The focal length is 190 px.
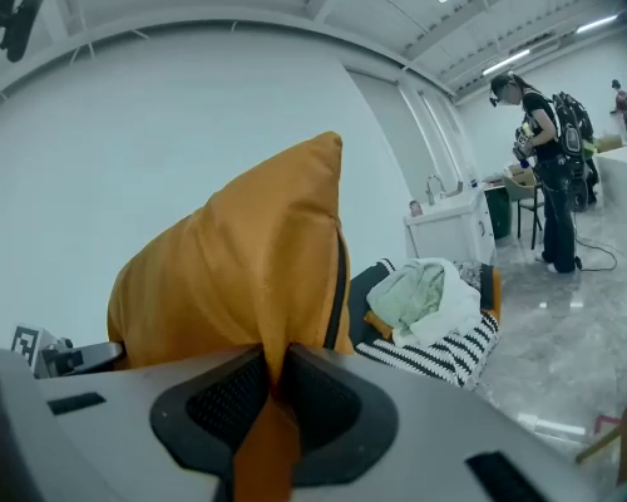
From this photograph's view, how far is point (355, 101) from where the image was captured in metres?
1.40

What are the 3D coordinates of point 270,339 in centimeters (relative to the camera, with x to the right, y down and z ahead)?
(-2.2, 4.8, 9.5)

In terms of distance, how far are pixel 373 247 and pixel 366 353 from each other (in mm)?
656

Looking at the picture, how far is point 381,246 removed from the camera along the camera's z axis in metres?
1.30

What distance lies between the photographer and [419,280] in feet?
2.93

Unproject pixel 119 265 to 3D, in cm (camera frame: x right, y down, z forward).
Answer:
(-78.0, 6.0, 53.5)

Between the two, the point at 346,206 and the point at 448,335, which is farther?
the point at 346,206

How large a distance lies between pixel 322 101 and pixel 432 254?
1416 millimetres

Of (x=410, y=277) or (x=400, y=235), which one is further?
(x=400, y=235)

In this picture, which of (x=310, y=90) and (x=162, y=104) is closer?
(x=162, y=104)

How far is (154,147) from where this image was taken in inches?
24.92

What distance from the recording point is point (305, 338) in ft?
0.35

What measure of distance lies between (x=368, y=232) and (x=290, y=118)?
875mm

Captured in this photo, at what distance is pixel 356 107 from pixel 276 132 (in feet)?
2.96

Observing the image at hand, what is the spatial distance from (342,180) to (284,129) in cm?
47.4

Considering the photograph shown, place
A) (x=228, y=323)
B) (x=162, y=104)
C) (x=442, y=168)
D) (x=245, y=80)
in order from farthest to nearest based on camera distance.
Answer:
1. (x=442, y=168)
2. (x=245, y=80)
3. (x=162, y=104)
4. (x=228, y=323)

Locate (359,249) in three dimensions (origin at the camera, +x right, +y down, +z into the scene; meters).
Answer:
(0.284, -0.012, 1.178)

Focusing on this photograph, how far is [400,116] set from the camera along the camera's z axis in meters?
2.20

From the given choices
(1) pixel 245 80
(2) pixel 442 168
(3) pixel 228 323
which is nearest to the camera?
(3) pixel 228 323

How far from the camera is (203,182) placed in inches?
29.44

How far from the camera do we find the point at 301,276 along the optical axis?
0.11m

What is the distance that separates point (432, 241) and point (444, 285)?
0.72 m

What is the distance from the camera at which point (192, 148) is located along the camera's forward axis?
0.73 metres
